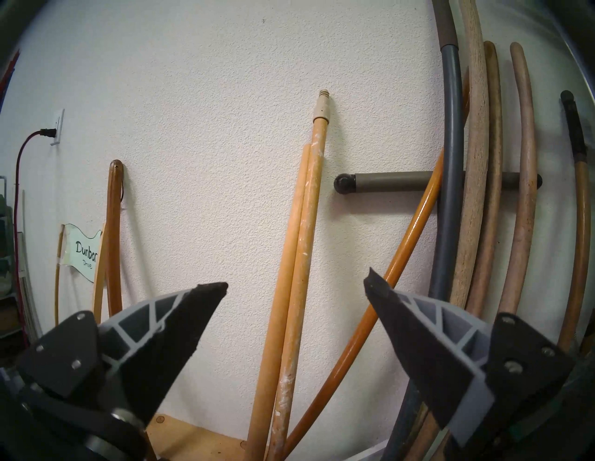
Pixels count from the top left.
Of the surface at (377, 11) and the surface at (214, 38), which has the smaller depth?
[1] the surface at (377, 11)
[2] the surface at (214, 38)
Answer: [1] the surface at (377, 11)
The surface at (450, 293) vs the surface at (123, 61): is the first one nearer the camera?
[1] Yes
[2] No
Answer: [1] Yes
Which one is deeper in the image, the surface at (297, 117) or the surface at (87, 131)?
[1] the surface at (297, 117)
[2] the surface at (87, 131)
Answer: [2] the surface at (87, 131)
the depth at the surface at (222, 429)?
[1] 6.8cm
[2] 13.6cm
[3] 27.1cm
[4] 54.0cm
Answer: [4] 54.0cm
